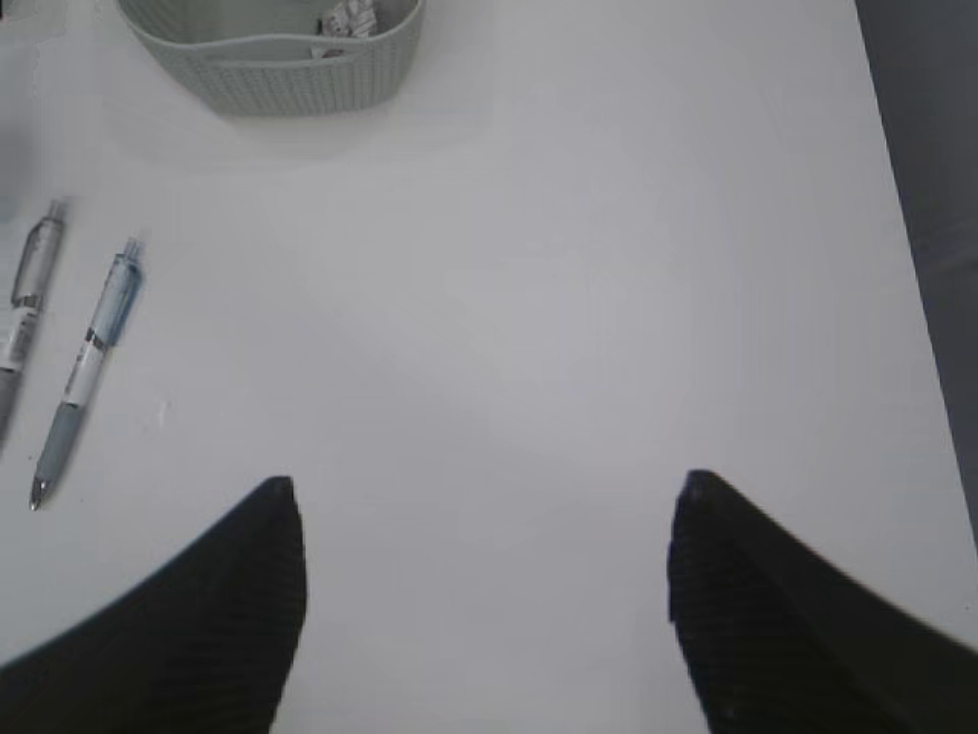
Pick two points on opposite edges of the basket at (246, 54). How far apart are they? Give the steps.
Real size ≈ 12.7 cm
Edge pixels: (156, 58), (411, 58)
Apparent size = 411 - 156 = 255 px
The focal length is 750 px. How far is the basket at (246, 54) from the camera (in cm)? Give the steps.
Depth = focal length × real size / apparent size = 750 × 12.7 / 255 = 37.4 cm
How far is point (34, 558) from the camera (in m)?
0.387
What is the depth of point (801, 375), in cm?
45.1
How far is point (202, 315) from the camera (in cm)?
42.0
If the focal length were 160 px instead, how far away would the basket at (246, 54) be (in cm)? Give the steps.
Depth = focal length × real size / apparent size = 160 × 12.7 / 255 = 8.0 cm
